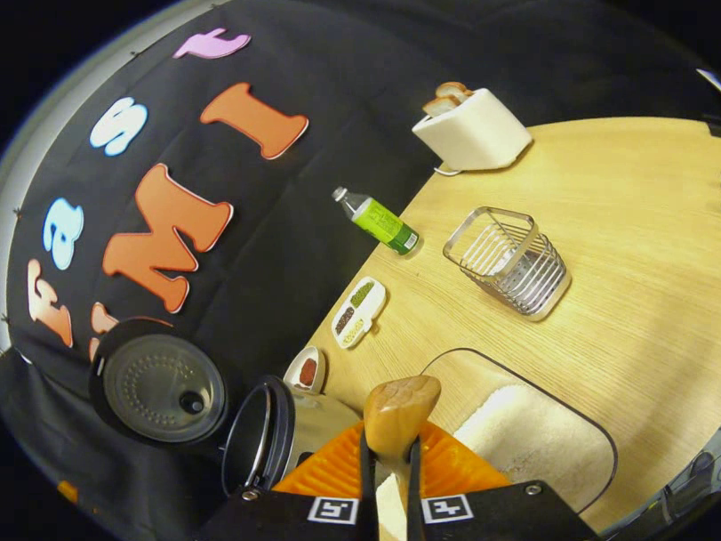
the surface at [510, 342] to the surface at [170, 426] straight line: 491 mm.
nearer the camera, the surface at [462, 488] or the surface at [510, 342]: The surface at [462, 488].
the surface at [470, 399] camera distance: 261 mm.
